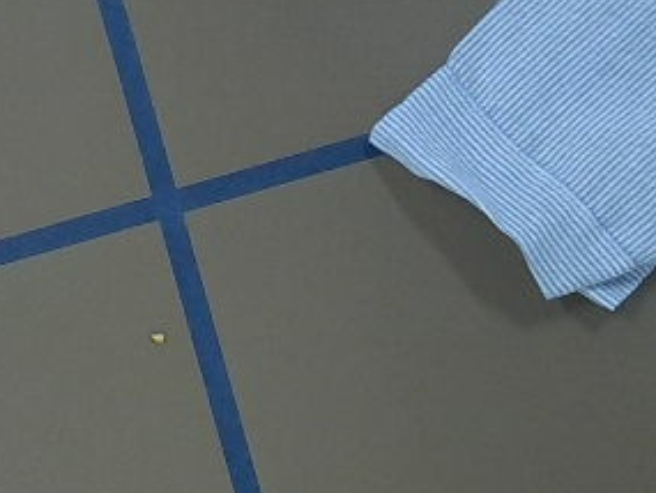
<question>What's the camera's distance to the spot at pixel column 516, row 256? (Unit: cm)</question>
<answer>41.8 centimeters</answer>
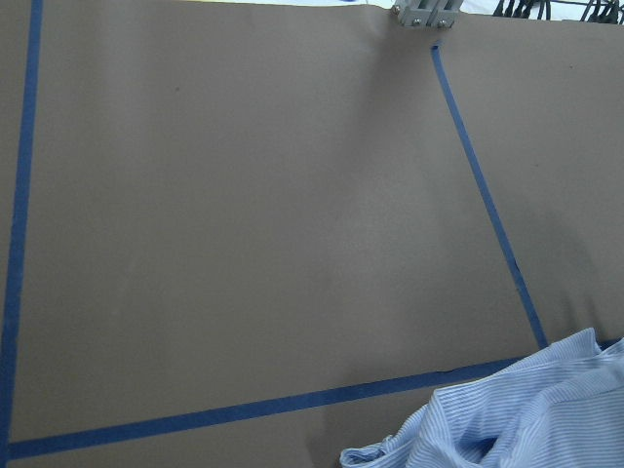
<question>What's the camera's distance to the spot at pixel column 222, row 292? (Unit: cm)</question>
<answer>34.0 centimeters</answer>
